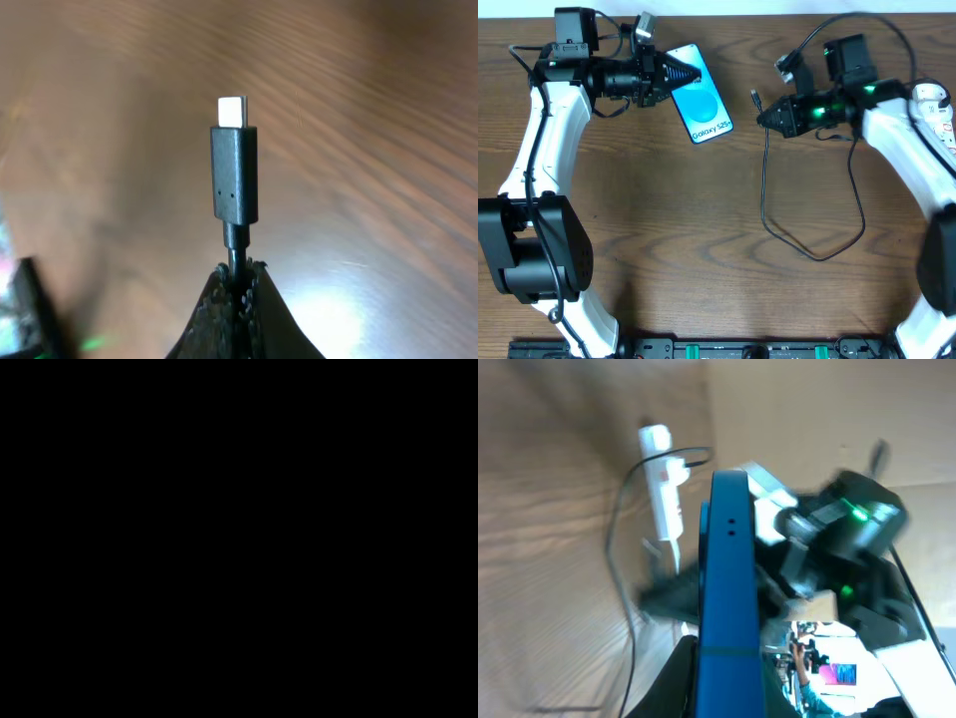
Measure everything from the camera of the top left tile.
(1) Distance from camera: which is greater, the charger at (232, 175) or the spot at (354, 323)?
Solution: The spot at (354, 323).
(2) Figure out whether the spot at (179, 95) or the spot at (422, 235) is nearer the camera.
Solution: The spot at (422, 235).
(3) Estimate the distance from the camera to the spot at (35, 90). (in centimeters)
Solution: 67.7 cm.
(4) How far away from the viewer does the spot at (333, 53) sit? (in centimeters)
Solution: 26.1 cm.
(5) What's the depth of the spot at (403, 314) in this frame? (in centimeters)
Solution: 20.6 cm.
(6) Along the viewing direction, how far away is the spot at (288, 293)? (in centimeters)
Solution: 25.5 cm.
